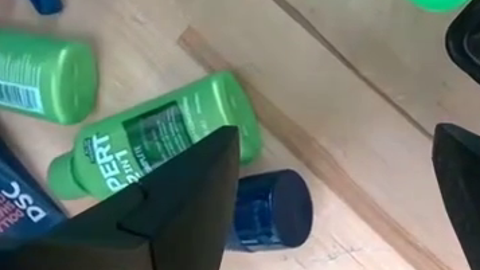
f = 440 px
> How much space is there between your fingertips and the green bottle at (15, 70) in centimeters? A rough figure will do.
The gap is 16 cm.
